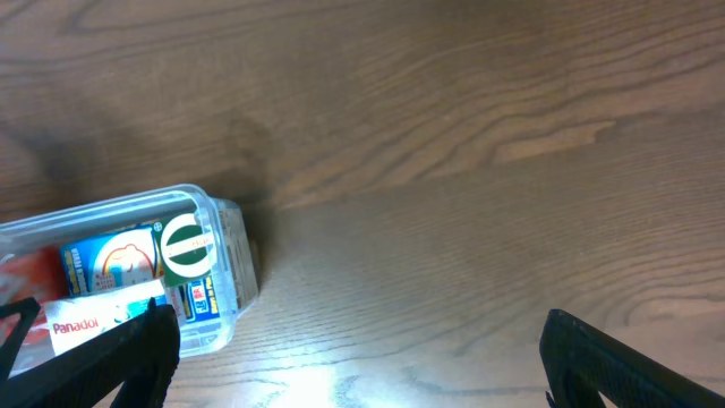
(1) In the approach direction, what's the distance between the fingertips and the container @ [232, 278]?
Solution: 0.181 meters
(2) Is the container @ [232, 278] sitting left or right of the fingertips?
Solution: left
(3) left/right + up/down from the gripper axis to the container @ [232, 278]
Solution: left by 0.107 meters, down by 0.115 meters
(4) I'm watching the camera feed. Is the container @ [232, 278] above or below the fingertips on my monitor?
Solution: above
